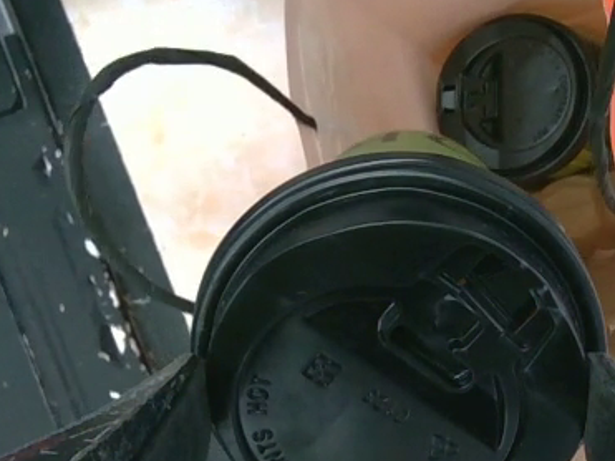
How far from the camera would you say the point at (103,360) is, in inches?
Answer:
18.9 inches
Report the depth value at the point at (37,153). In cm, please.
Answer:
49.3 centimetres
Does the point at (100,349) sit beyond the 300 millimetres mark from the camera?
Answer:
Yes
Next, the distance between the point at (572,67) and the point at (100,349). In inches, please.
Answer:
13.3 inches
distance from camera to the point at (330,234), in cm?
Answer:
13.0 centimetres
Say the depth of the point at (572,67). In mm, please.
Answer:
381 millimetres
